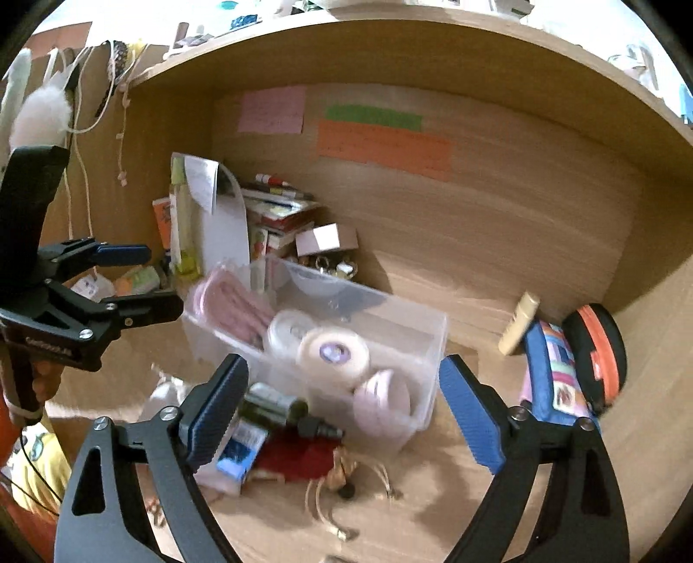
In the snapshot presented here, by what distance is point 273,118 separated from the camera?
392 mm

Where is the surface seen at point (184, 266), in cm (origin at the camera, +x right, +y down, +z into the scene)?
(-27.2, -3.6, 40.3)

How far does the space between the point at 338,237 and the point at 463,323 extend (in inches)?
9.73

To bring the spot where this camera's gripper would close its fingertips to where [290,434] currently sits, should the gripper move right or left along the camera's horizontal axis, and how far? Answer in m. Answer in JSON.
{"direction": "left", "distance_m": 0.045}

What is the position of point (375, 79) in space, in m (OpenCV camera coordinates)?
(0.045, -0.286, 0.284)

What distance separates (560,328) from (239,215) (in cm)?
50.5

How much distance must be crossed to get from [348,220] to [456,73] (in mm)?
280

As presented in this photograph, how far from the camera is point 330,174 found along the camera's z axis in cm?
40.2

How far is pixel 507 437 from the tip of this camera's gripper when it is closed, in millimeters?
86

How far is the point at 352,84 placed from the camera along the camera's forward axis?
1.039 feet

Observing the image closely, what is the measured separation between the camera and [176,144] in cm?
38.4

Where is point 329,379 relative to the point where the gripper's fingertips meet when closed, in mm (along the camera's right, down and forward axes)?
(-12, 41, 86)

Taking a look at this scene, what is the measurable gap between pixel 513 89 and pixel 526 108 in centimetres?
6.7

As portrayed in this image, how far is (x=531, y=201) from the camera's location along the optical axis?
288 millimetres

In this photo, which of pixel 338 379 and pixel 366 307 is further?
pixel 366 307

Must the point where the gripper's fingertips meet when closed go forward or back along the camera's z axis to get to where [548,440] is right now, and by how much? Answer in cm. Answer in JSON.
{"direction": "back", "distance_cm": 7.7}

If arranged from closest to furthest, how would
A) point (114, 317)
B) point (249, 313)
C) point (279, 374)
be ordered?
point (114, 317)
point (279, 374)
point (249, 313)

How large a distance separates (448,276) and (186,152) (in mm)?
535

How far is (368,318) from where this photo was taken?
1.143ft

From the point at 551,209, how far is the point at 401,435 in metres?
0.345

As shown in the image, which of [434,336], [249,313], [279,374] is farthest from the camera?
[434,336]

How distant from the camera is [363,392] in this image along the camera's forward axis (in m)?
0.213

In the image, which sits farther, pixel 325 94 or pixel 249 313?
pixel 325 94

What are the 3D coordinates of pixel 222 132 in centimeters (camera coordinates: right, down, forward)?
(-24.7, -31.9, 44.0)

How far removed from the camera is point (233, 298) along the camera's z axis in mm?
275

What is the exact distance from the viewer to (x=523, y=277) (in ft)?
1.104

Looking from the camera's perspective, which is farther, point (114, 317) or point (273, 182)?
point (273, 182)
